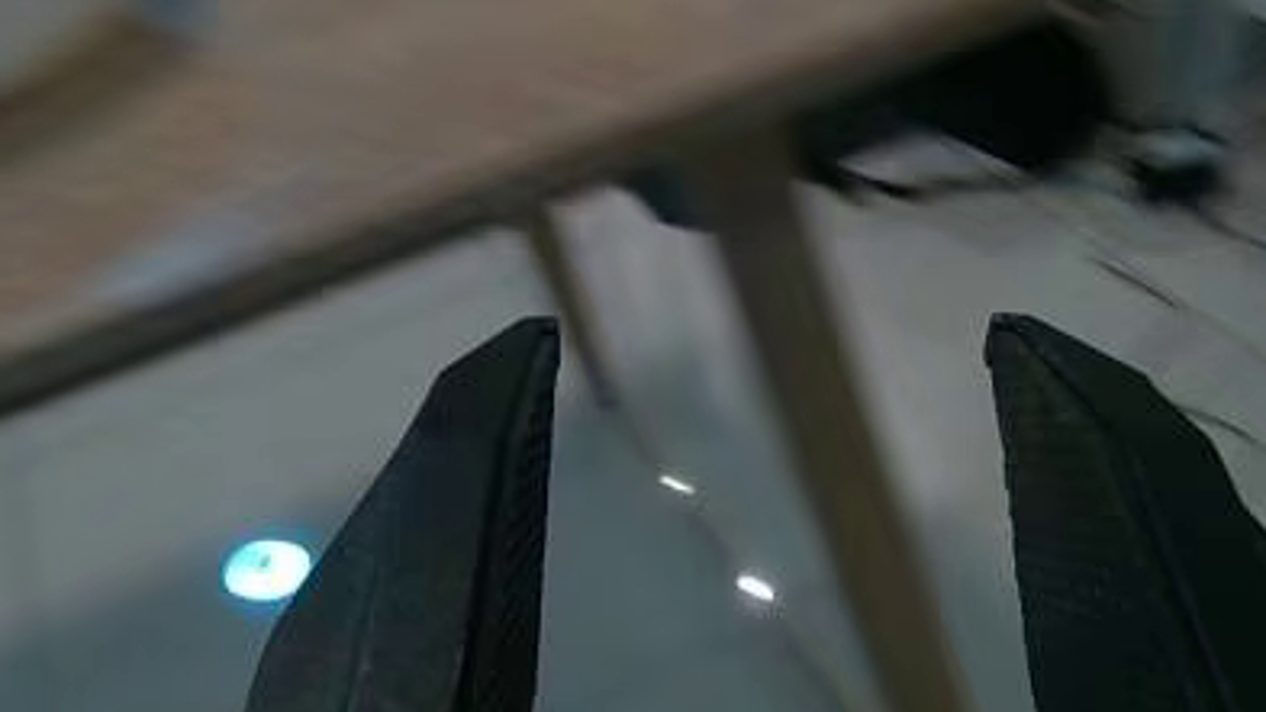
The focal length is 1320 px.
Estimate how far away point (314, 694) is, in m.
0.069
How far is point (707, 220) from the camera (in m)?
0.514
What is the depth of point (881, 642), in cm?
65.4
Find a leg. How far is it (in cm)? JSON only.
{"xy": [842, 529], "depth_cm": 62.1}
